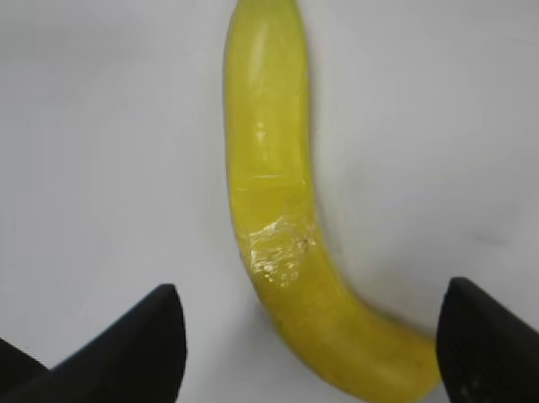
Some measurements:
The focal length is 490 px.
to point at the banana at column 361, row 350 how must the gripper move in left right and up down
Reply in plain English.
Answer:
Shift 1.9 cm to the right and 5.1 cm down.
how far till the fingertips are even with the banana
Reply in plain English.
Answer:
The banana is 5.1 cm ahead.
